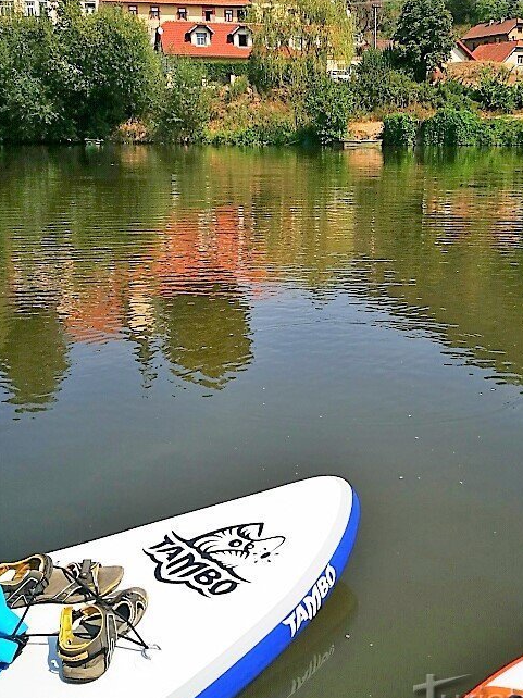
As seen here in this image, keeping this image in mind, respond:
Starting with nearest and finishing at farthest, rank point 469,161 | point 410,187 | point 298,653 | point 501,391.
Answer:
point 298,653 < point 501,391 < point 410,187 < point 469,161

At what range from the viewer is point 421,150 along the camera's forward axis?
175ft

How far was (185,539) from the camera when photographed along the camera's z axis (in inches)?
261

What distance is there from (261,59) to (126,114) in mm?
12899

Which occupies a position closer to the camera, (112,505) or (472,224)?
(112,505)

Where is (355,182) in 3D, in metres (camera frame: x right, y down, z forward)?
(4.24, -7.58, 35.36)

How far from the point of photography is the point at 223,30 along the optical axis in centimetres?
7491

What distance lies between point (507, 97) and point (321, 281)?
5159 centimetres

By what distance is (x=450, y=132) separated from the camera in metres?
56.9

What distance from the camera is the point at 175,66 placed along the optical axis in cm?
6012

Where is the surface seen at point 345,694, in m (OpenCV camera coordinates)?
(0.63, 2.57, 6.00)

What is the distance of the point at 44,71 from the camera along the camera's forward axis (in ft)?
187

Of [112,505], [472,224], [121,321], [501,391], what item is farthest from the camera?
[472,224]

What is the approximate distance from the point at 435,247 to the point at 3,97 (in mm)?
46257

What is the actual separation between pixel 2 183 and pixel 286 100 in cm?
3521

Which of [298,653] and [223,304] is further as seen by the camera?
[223,304]

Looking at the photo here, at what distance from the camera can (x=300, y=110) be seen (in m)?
62.1

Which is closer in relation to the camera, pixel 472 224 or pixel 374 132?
pixel 472 224

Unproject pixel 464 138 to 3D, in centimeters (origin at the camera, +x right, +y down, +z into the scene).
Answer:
(1487, -1540, 5653)

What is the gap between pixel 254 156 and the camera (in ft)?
169

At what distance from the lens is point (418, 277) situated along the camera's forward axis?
57.0ft

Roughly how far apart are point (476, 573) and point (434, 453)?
230 centimetres

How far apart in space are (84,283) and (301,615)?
12.5 meters
